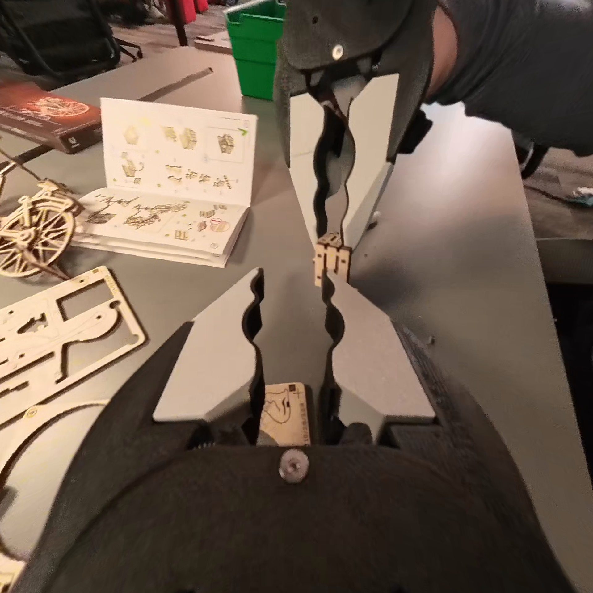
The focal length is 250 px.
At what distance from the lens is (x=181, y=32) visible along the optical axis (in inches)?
102.58

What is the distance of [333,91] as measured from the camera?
0.161 m

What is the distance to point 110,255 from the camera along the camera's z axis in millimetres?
224

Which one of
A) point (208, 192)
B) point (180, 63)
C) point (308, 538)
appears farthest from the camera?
point (180, 63)

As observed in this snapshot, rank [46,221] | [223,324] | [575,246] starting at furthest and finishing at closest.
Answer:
[575,246], [46,221], [223,324]

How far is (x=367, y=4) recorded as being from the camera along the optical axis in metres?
0.124

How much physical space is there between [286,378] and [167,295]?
0.118 m

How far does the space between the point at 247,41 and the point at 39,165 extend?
0.345 meters

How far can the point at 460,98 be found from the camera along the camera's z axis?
7.48 inches

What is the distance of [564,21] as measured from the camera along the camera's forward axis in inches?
6.40

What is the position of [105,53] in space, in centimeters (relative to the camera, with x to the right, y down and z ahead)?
(-118.9, -151.2, 154.6)

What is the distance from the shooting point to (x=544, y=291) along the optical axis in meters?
0.221

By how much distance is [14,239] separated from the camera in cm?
20.4

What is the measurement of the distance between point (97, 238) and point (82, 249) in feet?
0.069

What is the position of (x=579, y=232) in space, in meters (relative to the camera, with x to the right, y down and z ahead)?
(1.542, -0.351, 1.356)

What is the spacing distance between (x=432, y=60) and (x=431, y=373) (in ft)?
0.490

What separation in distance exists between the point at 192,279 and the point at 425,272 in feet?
0.681

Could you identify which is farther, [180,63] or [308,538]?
[180,63]

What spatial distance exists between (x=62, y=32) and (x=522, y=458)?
7.917ft

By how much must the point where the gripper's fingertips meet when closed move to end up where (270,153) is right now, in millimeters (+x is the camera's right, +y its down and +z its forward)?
(-35, -180, 188)

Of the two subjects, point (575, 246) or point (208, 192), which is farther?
point (575, 246)

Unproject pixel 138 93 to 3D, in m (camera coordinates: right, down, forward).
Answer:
(-0.280, -0.360, 0.441)

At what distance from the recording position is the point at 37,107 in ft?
1.140

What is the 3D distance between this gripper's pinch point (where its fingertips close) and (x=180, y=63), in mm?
691

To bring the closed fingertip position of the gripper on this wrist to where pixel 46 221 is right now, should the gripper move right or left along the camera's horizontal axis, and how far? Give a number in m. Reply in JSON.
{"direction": "left", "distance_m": 0.213}

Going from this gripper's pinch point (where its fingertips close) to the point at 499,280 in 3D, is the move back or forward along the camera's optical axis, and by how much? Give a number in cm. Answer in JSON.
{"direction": "forward", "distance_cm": 7.4}

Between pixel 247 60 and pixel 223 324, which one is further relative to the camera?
pixel 247 60
